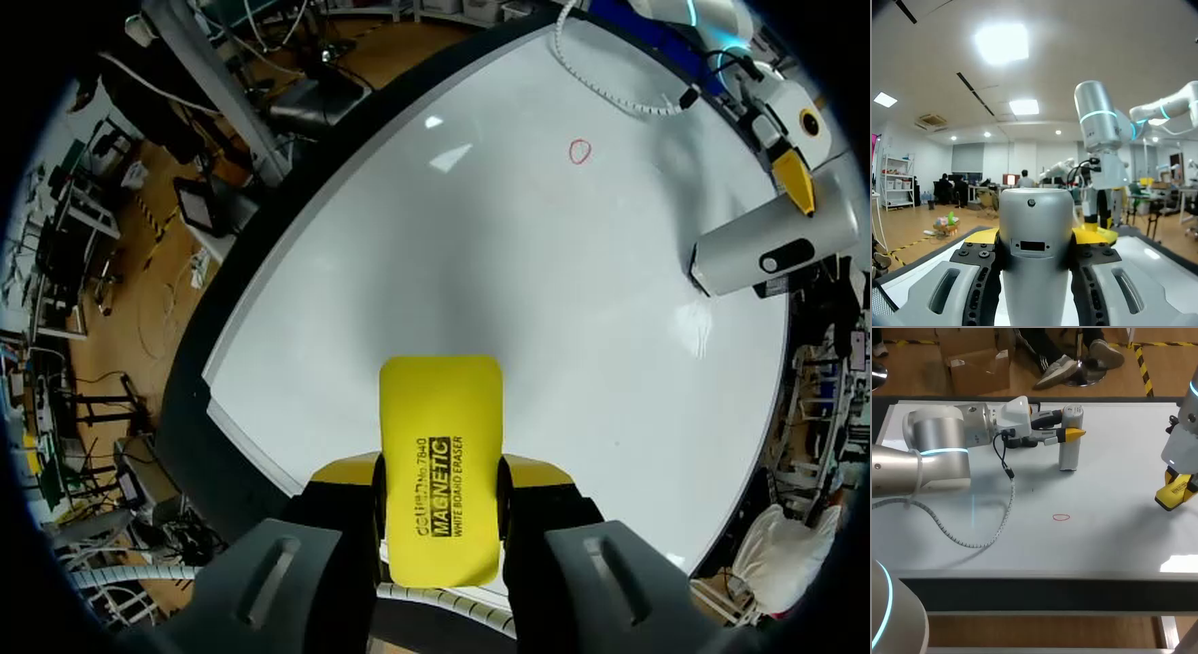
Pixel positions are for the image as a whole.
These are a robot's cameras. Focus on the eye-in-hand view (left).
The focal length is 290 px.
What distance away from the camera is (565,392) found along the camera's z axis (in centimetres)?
18.3

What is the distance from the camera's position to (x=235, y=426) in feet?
0.591

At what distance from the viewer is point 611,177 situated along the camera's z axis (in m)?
0.202

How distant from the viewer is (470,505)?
0.089 m

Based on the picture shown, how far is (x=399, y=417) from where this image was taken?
98 mm

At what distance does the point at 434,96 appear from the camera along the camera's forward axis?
213mm

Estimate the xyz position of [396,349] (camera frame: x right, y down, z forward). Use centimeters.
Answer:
(-3.0, 1.1, 18.7)

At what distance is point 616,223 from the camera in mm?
197

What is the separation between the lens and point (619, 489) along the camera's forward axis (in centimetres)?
17.4

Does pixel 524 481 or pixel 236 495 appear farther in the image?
pixel 236 495

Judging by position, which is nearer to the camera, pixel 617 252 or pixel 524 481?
pixel 524 481

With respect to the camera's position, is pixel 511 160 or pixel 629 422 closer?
pixel 629 422

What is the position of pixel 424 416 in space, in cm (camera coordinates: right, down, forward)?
(-0.6, 2.9, 9.8)

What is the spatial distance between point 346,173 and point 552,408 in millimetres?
243

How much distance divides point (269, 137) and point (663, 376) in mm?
1142

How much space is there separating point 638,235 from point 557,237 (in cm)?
8.4

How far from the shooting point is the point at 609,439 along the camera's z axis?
0.588ft

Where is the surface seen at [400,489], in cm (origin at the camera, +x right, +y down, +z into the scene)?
(-1.5, 5.6, 9.1)

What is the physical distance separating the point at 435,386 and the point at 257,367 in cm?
16.2

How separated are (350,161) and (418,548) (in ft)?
0.873

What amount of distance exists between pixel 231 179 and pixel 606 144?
5.029 feet
